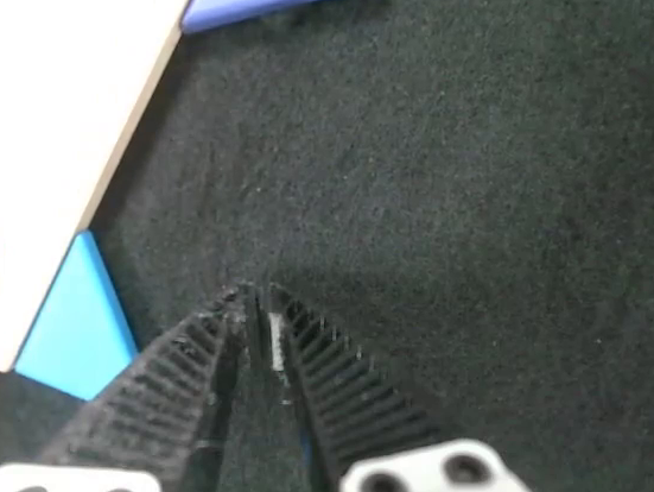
I'm trying to tell which is farther from the camera, pixel column 488, row 470 or the black table @ column 497, row 130.
Answer:
the black table @ column 497, row 130
what depth is pixel column 145, row 49 at
Give it in centimetres. Round it. Spell it out.
Answer:
eleven centimetres
What's the as-the-crow-flies distance from pixel column 432, row 71 to pixel column 341, row 165? Give it in centimetres. Round it. Spell it out.
Answer:
three centimetres
Pixel column 541, row 402 and the light blue triangle @ column 71, row 321: which of them is farther from the lens?
Answer:
pixel column 541, row 402
Where along the depth axis is pixel column 369, row 99, counting from the camera? Give it in centimetres. Round it. Spell it out.
Answer:
thirteen centimetres
